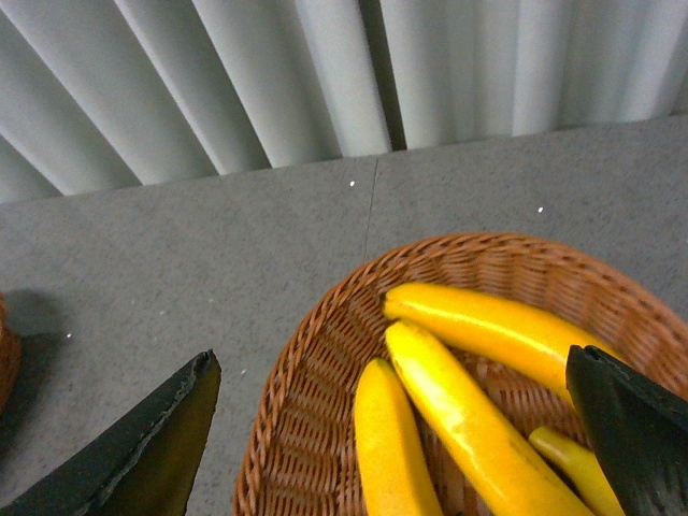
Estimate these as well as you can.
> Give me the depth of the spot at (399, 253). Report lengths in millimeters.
Looks like 317 mm.
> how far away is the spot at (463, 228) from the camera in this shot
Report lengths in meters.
The depth is 0.405 m.
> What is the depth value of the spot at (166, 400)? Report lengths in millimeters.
Looks like 81 mm.
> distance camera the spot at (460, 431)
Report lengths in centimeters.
The spot at (460, 431) sits about 23.4 cm away.
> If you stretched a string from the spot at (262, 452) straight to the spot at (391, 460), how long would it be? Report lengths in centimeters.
Roughly 7.7 cm in a straight line.
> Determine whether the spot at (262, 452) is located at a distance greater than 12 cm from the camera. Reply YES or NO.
YES.
